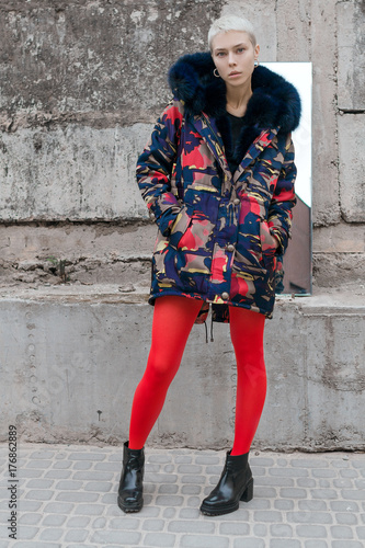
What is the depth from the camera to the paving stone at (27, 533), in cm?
254.2
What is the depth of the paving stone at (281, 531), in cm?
256.1
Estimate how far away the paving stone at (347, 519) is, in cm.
266.4
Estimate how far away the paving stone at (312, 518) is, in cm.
267.4
